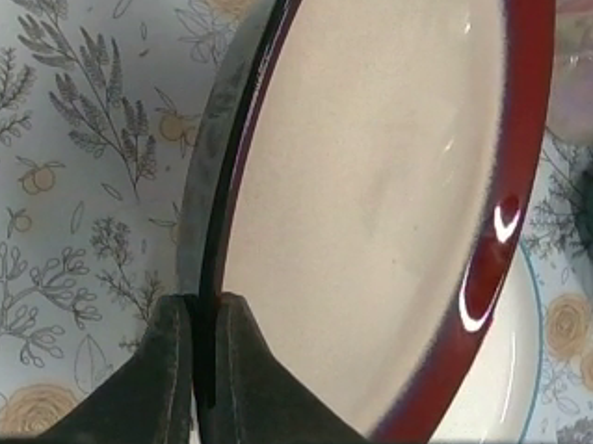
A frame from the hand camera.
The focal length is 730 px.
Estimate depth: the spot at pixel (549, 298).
The camera's distance to the spot at pixel (549, 298) comes out to 43.5 cm.

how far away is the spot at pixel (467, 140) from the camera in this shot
The camera depth at the spot at pixel (467, 140) is 25.5 cm.

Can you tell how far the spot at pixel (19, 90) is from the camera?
Along the camera's viewing axis, the spot at pixel (19, 90) is 28.5 cm out.

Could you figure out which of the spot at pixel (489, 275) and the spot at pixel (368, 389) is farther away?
Of the spot at pixel (489, 275) and the spot at pixel (368, 389), the one farther from the camera is the spot at pixel (489, 275).

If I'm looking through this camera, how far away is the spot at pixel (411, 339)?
From where the picture was taken, the spot at pixel (411, 339) is about 26.2 cm away.

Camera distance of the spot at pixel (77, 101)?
As far as I can tell, the spot at pixel (77, 101) is 29.7 cm from the camera.

